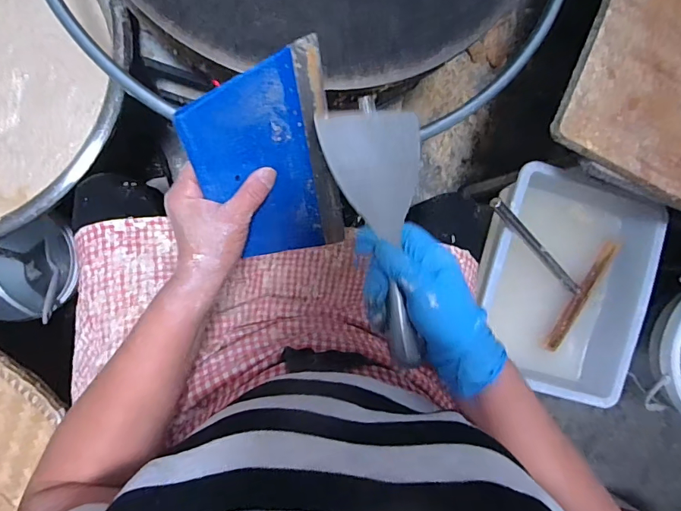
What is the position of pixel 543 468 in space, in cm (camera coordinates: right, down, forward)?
(16.0, 16.9, 35.0)

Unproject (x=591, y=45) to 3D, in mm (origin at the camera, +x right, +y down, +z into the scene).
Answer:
(331, -277, 590)

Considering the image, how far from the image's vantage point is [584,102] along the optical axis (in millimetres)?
587

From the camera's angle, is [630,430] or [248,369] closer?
[248,369]

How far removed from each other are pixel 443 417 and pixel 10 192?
0.726 metres

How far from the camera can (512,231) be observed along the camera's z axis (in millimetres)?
706

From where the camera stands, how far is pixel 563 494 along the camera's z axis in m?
0.345

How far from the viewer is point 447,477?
267 millimetres

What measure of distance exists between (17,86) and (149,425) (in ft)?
2.106

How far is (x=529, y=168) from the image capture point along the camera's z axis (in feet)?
2.358

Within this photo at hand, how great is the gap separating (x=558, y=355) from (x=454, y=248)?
0.387 m

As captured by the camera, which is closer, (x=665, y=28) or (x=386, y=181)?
(x=386, y=181)

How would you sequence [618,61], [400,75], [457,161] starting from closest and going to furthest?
[400,75], [618,61], [457,161]

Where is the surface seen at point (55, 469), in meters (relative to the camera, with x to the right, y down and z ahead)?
(-0.218, 0.163, 0.315)

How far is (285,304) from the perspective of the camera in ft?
1.793

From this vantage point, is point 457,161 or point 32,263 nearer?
point 32,263

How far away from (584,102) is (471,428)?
1.570ft

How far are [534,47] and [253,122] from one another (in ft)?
1.462

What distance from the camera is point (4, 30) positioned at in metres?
0.659

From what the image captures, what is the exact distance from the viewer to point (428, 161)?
1142mm

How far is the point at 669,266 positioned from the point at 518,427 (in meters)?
0.948

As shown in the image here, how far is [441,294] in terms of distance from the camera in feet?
1.094

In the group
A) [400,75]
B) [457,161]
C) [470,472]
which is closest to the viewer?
[470,472]
